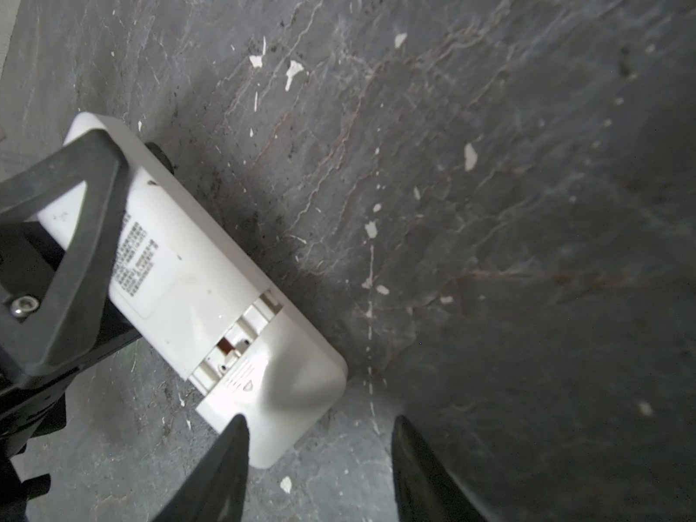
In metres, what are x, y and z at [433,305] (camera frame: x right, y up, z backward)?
(0.027, -0.014, -0.097)

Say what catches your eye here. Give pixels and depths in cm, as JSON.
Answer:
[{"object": "grey floor", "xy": [508, 226], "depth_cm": 8.7}]

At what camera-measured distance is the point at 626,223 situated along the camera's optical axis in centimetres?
7.5

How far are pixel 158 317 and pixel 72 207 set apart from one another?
0.051 m

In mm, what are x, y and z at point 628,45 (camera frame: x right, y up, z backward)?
(65, 47, -75)

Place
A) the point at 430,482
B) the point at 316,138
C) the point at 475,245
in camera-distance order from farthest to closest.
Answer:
the point at 316,138 → the point at 475,245 → the point at 430,482

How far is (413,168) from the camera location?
0.324ft

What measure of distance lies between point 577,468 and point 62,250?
0.632 ft

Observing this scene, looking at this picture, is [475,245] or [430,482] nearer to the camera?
[430,482]

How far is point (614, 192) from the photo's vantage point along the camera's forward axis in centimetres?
7.6

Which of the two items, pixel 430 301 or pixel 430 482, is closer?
pixel 430 482

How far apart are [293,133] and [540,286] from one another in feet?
0.333

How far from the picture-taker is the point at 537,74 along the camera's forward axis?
0.083 m

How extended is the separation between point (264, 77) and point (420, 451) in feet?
0.478

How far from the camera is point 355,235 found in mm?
110

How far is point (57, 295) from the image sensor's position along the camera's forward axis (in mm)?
93

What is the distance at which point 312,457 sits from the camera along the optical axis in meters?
0.122

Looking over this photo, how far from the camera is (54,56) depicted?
0.262m
